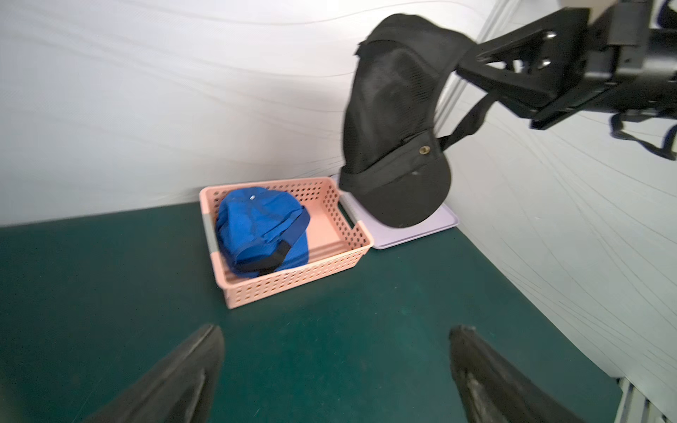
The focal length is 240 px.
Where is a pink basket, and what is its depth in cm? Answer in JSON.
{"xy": [337, 244], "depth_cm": 54.1}
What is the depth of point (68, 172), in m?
0.365
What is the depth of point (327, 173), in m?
0.700
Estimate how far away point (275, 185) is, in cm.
51.3
